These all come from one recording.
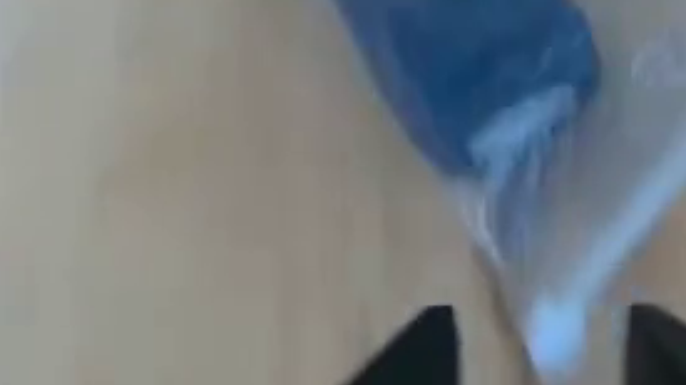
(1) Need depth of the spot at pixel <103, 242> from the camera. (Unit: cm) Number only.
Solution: 20
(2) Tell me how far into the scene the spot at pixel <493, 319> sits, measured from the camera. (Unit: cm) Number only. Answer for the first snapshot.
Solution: 17
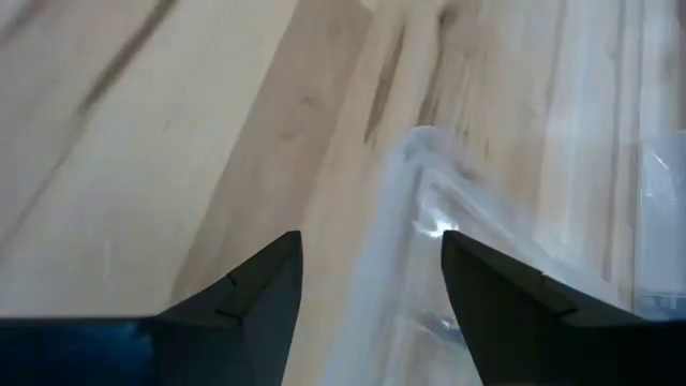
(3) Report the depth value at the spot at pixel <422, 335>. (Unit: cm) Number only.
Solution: 20
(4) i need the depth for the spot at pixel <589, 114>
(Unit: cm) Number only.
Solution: 34
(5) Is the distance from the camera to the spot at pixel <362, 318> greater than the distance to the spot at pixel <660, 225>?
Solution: No.
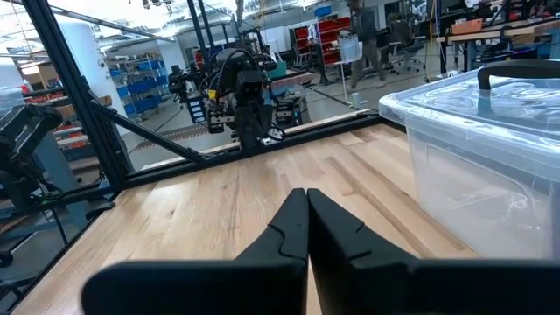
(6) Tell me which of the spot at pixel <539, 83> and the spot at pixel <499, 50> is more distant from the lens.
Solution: spot at pixel <499, 50>
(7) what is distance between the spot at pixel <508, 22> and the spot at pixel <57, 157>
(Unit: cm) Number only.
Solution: 386
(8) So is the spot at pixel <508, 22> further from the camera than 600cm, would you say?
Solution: No.
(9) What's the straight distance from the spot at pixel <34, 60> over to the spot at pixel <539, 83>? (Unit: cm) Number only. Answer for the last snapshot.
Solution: 400
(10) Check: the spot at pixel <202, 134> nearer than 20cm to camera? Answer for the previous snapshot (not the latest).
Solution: Yes.
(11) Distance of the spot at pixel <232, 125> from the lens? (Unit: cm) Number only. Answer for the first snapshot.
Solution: 20
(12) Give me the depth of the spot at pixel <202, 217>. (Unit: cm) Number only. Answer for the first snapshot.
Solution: 19
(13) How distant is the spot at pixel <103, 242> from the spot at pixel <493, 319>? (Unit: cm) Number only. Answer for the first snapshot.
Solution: 9
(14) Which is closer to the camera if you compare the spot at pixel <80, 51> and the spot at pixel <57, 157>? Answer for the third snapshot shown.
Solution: spot at pixel <57, 157>
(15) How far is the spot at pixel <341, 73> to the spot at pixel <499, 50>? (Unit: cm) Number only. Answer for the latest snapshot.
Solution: 207
